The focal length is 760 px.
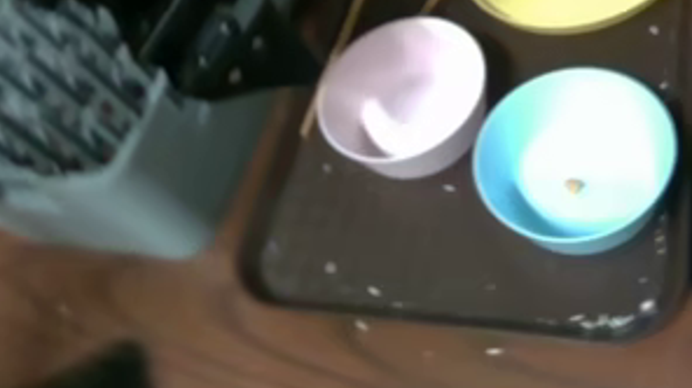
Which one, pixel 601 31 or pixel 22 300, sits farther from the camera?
pixel 22 300

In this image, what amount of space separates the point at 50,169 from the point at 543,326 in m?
0.426

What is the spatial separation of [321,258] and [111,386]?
43.5 centimetres

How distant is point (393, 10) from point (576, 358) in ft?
1.065

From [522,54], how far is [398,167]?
0.133 metres

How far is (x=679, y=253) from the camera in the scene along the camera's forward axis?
418 millimetres

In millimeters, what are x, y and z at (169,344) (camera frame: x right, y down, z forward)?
(-116, 101, 550)

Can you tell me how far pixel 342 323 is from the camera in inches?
19.68

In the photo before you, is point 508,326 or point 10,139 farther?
point 10,139

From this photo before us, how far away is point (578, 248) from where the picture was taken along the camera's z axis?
0.433 meters

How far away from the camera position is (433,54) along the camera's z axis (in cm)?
54.0

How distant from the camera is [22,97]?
71.6 cm

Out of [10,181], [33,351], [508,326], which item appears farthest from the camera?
[33,351]

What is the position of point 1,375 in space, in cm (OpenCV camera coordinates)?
(-24.2, 12.7, 60.0)

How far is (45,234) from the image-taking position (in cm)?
62.4

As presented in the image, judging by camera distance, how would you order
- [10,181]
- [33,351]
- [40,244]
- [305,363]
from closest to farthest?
1. [305,363]
2. [10,181]
3. [33,351]
4. [40,244]

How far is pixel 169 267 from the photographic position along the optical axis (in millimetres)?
583

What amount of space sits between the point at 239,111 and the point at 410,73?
13.4 centimetres

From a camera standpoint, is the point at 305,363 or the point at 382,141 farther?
the point at 382,141

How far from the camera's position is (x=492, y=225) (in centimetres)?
48.4

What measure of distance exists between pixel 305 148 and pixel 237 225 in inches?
2.92

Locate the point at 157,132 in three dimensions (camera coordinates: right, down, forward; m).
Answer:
(-0.122, -0.043, 0.528)

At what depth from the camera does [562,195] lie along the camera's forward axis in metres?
0.469
